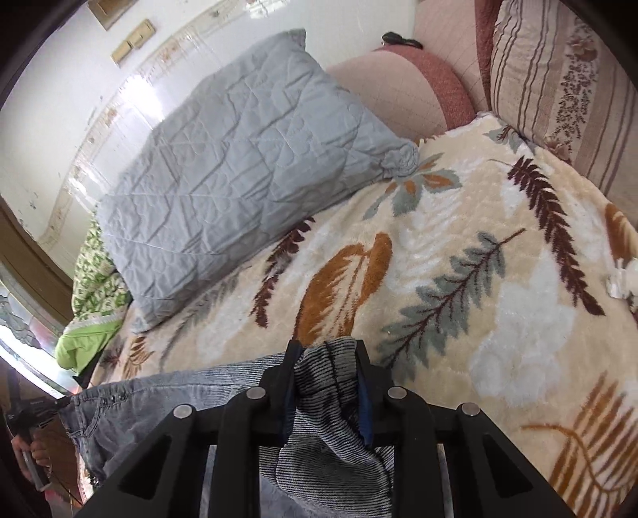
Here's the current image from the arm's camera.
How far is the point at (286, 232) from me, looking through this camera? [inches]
14.5 inches.
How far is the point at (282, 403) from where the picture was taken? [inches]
3.0 inches.
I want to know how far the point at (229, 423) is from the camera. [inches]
2.4 inches.
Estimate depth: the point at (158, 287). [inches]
14.4 inches.
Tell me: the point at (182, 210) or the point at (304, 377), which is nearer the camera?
The point at (304, 377).
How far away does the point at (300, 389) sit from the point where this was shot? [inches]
4.3 inches.
